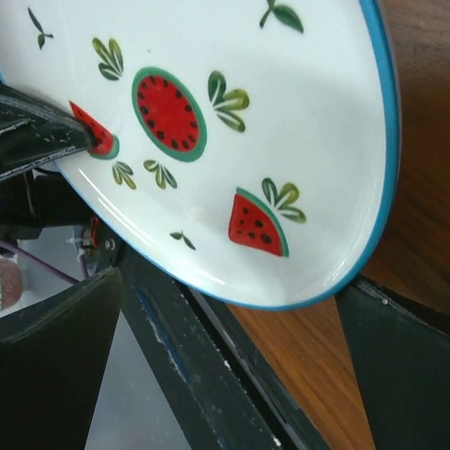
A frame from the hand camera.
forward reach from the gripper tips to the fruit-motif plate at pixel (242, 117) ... 3 centimeters
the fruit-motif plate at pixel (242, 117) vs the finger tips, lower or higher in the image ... higher
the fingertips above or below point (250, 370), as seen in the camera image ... above
